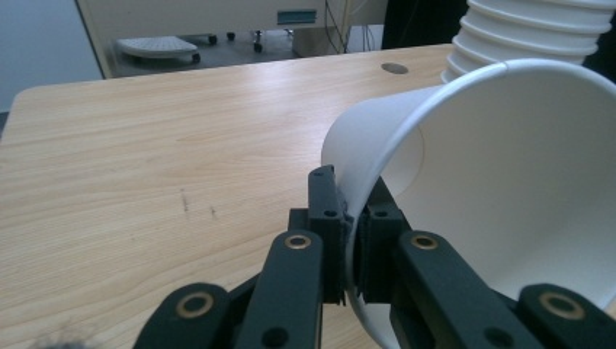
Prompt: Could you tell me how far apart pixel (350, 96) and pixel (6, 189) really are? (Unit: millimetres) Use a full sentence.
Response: A string stretched from pixel (350, 96) to pixel (6, 189) would measure 398 mm.

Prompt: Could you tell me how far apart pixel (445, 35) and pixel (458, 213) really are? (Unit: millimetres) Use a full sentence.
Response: A string stretched from pixel (445, 35) to pixel (458, 213) would measure 1559 mm.

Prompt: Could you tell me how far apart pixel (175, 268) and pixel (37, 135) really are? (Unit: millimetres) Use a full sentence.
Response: A string stretched from pixel (175, 268) to pixel (37, 135) would measure 244 mm.

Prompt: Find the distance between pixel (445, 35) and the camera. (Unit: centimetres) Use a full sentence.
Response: In camera coordinates, pixel (445, 35) has a depth of 146.8 cm.

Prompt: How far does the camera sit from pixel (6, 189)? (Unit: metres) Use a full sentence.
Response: The camera is separated from pixel (6, 189) by 0.272 m.

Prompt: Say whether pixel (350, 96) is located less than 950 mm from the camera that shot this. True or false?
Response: True

